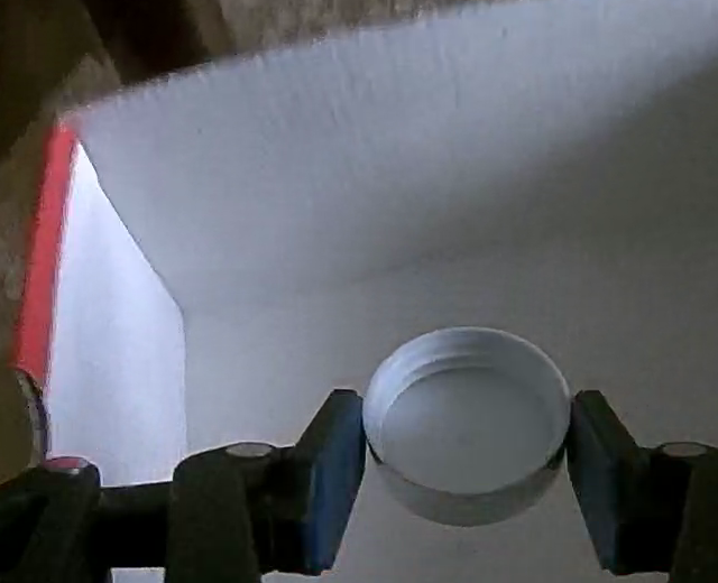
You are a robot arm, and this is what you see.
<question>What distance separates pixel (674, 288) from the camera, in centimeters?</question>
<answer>27.7</answer>
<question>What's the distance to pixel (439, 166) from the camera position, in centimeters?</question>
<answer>26.5</answer>
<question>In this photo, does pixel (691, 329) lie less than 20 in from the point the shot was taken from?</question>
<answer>Yes.</answer>
